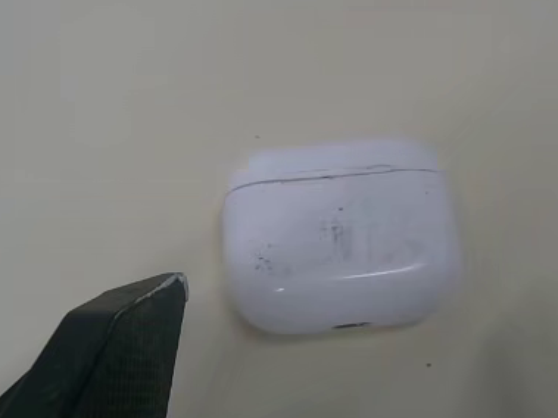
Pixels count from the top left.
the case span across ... 1.7 inches
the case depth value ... 4.2 inches
